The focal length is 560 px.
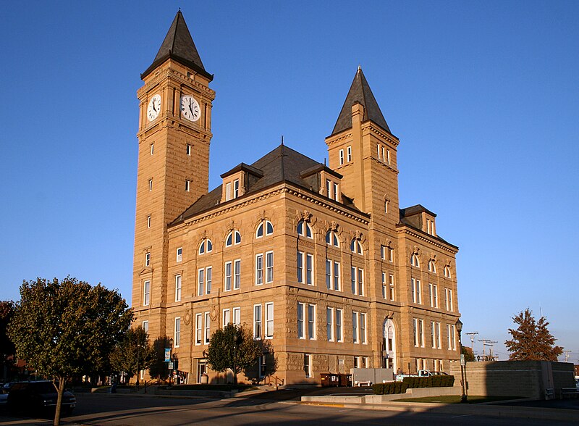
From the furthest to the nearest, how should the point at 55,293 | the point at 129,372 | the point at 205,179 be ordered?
the point at 205,179 > the point at 129,372 > the point at 55,293

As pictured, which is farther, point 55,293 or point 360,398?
point 360,398

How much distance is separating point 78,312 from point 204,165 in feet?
130

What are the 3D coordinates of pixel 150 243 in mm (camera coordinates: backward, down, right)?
(-56375, 2999, -13911)

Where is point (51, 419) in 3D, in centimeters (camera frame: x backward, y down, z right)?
(-2414, 883, -1017)

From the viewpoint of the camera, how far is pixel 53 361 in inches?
832

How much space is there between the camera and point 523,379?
3362 cm

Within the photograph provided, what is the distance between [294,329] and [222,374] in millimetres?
7670

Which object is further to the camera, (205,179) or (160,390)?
(205,179)

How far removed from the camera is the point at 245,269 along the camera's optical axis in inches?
1810

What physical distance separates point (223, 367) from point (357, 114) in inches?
1126

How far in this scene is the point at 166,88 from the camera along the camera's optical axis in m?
58.2

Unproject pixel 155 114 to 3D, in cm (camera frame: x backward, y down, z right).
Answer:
(-5969, -1044, -1412)

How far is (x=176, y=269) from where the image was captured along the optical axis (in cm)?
5359

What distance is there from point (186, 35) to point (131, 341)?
34.9m

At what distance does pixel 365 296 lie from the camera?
50906 millimetres

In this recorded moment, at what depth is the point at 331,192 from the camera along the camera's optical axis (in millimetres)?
50250

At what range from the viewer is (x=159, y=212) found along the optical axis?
5575 cm

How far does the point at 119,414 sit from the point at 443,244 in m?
46.8

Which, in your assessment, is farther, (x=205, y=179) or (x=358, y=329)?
(x=205, y=179)

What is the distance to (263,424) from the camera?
2017cm

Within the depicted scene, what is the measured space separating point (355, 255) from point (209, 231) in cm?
1329

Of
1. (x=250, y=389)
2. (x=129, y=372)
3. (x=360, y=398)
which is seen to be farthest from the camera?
(x=129, y=372)
